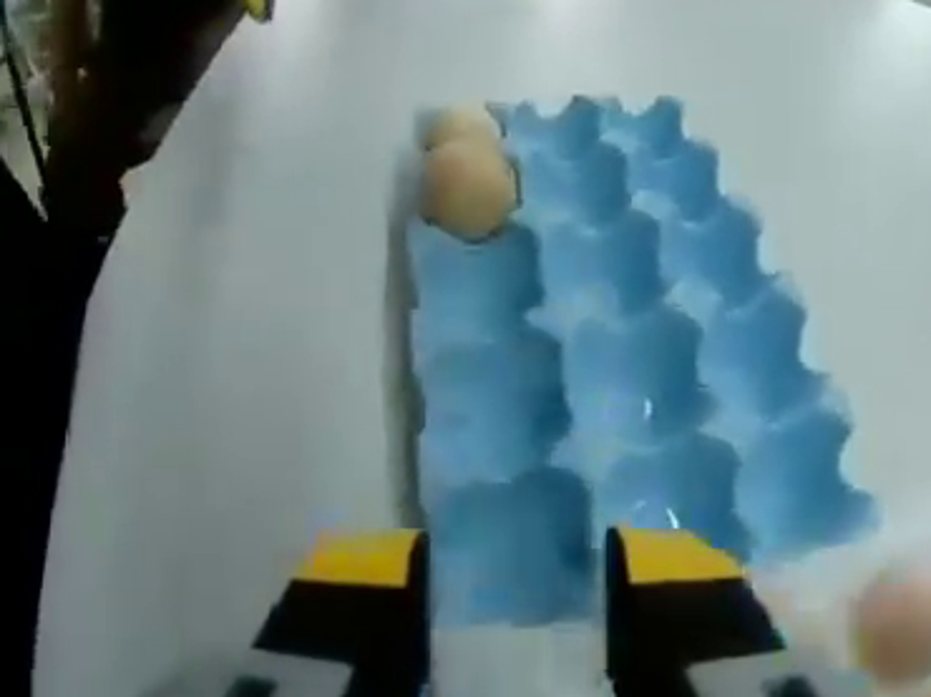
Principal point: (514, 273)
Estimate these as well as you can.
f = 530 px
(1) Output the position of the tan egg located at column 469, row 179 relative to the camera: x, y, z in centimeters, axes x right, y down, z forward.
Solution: (-1.8, -3.9, 19.7)
